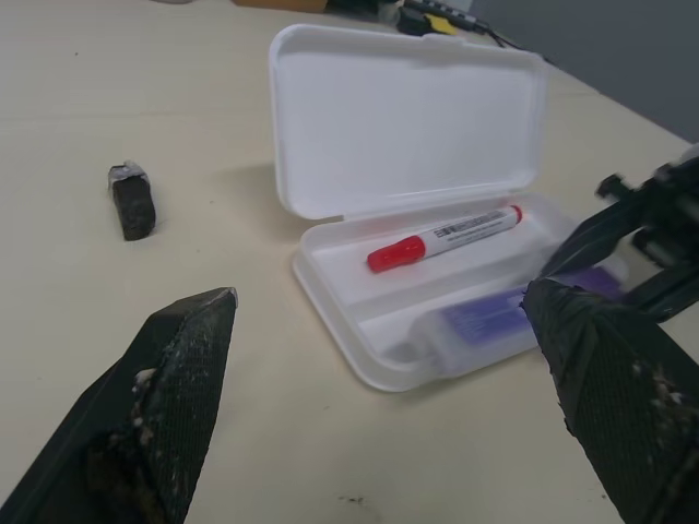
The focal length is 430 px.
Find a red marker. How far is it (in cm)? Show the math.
Location: (442, 237)
Endpoints: (439, 225), (448, 250)
Apparent size = sqrt((448 - 439)^2 + (250 - 225)^2) = 27 px
True size: about 1.6 cm
Distance from the camera = focal length * true size / apparent size = 430 * 1.6 / 27 = 25.5 cm
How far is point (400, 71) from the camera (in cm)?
22.5
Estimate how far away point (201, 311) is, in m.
0.08
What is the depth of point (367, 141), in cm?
22.3
